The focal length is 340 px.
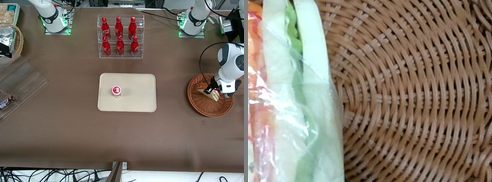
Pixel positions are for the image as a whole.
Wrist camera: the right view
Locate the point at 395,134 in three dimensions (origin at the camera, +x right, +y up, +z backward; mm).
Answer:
(14, -26, -212)

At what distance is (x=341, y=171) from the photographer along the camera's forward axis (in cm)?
13.4

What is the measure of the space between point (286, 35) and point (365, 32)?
6.0cm

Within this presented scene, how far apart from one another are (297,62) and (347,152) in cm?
8.3

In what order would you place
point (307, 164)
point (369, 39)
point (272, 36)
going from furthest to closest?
point (369, 39)
point (272, 36)
point (307, 164)

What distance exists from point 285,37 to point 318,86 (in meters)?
0.028

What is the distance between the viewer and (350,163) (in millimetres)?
211

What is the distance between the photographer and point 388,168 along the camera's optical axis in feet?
0.704

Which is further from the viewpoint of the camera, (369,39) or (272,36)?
(369,39)

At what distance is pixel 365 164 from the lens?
21.3 cm

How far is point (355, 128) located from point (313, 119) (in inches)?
2.91

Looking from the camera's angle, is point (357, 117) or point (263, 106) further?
point (357, 117)

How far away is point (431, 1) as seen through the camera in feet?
0.671

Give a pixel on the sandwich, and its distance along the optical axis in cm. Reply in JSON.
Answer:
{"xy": [277, 136], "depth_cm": 12.5}

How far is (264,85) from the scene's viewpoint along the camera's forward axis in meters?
0.135

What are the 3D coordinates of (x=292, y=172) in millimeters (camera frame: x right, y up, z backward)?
(-28, -29, -120)

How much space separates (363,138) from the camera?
8.26 inches

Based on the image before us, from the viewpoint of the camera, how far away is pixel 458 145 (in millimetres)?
216
